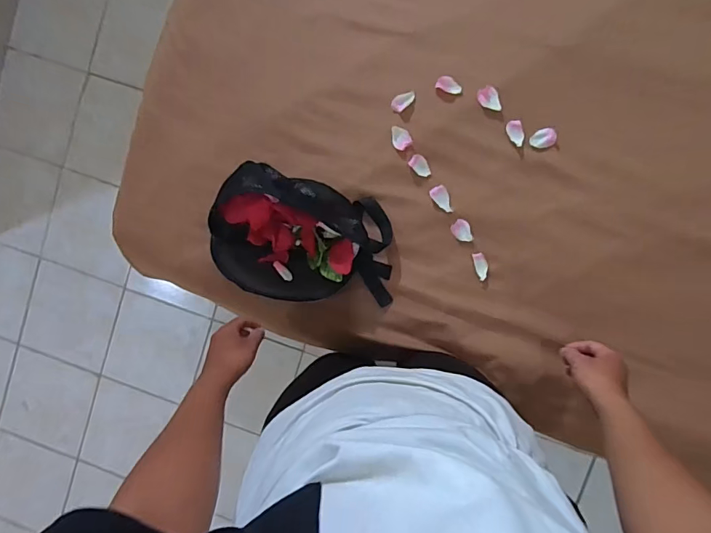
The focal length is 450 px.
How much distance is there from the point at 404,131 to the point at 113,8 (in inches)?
43.85

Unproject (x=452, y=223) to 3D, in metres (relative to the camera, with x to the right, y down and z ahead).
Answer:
(0.160, -0.071, 0.745)

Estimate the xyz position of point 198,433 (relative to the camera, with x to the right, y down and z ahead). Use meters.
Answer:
(-0.168, 0.180, 0.485)

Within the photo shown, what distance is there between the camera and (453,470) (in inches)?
12.03

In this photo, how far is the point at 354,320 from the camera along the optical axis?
2.532 feet

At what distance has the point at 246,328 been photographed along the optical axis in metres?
0.69

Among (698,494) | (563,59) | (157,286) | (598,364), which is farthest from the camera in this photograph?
(157,286)

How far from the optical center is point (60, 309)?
4.755 feet

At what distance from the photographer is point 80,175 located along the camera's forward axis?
1.40 metres

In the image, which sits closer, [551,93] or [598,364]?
[598,364]

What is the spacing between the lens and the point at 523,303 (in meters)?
0.74

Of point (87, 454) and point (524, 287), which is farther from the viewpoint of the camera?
point (87, 454)

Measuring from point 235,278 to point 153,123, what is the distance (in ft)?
0.99

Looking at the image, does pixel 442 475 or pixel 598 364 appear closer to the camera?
pixel 442 475

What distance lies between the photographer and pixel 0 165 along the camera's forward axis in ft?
4.74

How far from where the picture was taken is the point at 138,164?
2.564 ft

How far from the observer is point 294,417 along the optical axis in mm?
518

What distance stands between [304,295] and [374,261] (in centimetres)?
12.9

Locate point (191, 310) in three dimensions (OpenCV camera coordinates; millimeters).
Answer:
(-521, 140, 1436)

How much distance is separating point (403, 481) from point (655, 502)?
0.880ft

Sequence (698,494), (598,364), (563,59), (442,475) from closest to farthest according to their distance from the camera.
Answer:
1. (442,475)
2. (698,494)
3. (598,364)
4. (563,59)

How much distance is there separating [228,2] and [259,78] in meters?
0.14

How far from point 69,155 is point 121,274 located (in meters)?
0.40
